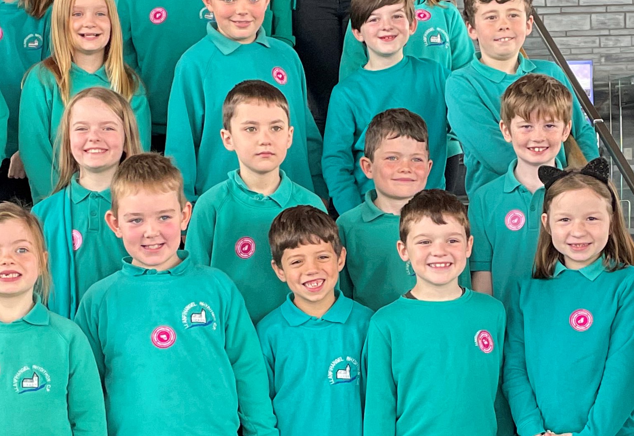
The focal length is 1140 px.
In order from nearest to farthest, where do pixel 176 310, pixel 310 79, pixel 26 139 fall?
pixel 176 310 → pixel 26 139 → pixel 310 79

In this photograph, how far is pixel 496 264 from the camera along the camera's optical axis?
11.0 feet

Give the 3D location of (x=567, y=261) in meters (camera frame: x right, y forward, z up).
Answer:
(0.66, 2.99, -0.12)

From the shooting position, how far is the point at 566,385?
290cm

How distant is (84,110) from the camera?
3221 mm

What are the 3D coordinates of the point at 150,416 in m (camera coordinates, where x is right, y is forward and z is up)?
(-0.41, 2.85, -0.49)

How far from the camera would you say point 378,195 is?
340 cm

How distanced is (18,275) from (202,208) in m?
0.66

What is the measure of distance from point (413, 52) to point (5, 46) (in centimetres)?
147

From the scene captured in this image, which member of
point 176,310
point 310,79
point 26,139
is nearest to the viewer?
point 176,310

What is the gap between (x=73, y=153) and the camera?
325 centimetres

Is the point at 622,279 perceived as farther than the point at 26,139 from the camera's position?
No

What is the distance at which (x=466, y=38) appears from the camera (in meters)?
4.31

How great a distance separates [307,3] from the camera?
4.56m

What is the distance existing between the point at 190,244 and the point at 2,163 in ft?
3.71

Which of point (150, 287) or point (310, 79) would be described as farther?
point (310, 79)

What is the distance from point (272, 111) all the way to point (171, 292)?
2.07 feet

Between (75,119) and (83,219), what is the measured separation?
282mm

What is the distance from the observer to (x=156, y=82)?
4.23 m

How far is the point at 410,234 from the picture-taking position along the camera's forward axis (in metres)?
2.94

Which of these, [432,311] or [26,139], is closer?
[432,311]

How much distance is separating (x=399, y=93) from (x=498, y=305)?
1104mm

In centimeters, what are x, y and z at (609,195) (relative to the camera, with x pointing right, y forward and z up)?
(77, 295, 6)
